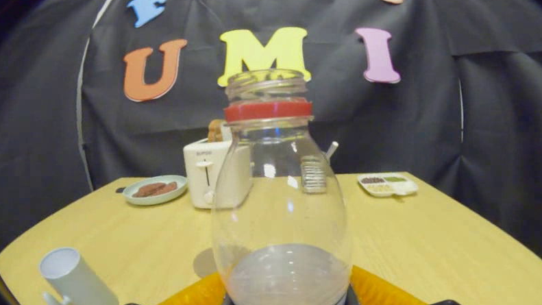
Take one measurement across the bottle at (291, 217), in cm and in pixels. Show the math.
Real span ≈ 5.7 cm
Edge pixels: (212, 226), (345, 212)
Apparent span = √((345 − 212)² + (226 − 212)²) = 134 px
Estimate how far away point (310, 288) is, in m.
0.09
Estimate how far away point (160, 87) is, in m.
0.76
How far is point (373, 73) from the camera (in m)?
0.74
